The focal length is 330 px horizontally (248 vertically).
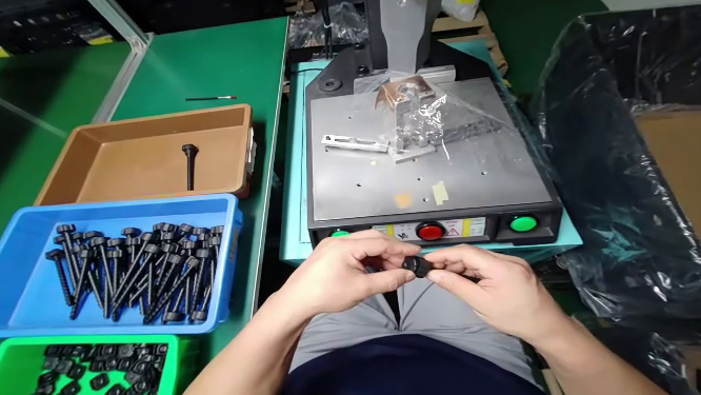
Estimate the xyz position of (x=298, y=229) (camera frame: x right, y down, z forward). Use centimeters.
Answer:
(-10.0, 8.1, 62.3)

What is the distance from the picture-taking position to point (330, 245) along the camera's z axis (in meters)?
0.294

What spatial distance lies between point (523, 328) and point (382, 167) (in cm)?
36.6

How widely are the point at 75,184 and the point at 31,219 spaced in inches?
4.66

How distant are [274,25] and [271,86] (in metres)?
0.332

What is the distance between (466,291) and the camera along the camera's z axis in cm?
30.8

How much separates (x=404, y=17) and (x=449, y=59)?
447 millimetres

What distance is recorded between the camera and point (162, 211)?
0.554 m

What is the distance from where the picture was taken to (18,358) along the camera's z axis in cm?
42.2

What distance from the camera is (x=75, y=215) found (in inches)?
22.80

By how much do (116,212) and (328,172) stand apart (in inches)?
15.29

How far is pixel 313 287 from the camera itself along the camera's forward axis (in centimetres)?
28.4

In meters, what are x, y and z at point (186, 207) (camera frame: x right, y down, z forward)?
(-0.274, 0.022, 0.538)

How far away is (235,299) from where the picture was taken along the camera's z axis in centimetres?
47.9

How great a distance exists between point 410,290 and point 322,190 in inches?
11.83

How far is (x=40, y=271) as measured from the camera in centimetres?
52.2

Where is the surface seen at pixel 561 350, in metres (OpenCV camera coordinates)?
(0.172, 0.166, 0.278)

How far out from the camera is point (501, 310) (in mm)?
290

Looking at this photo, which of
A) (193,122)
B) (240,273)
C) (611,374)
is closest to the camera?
(611,374)

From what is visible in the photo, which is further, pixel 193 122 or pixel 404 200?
pixel 193 122

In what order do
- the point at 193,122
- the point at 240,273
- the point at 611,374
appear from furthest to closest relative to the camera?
the point at 193,122, the point at 240,273, the point at 611,374

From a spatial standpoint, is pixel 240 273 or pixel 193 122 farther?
pixel 193 122
